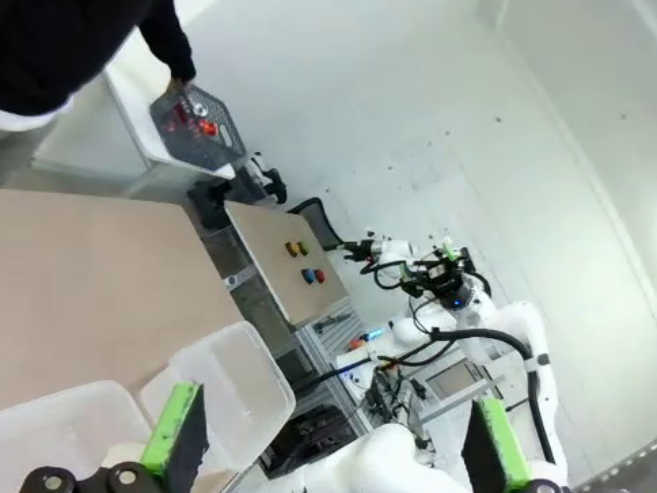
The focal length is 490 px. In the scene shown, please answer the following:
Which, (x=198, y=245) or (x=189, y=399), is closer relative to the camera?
(x=189, y=399)

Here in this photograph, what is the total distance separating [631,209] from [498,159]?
3.001 feet

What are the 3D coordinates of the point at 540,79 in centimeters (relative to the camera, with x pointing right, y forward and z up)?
(135.7, 284.0, 108.1)

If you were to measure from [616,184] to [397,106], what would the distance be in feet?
4.901

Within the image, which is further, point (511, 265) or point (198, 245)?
point (511, 265)

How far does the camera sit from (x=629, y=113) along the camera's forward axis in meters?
2.092

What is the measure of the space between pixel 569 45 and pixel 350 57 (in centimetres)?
130.0

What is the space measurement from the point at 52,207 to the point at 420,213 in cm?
262.3

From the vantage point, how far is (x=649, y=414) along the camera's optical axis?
2.820 meters

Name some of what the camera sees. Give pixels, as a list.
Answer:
- clear baskets (234, 378)

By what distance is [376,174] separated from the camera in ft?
10.528

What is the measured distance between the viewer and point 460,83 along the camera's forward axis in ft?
10.048

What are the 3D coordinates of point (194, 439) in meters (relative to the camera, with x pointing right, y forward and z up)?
(-0.037, 0.124, -0.052)

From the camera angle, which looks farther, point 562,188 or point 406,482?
point 562,188

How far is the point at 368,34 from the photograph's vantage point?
8.989 ft

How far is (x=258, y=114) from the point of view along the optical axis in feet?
9.940

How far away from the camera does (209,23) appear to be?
80.48 inches

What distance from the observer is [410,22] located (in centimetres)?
279.8
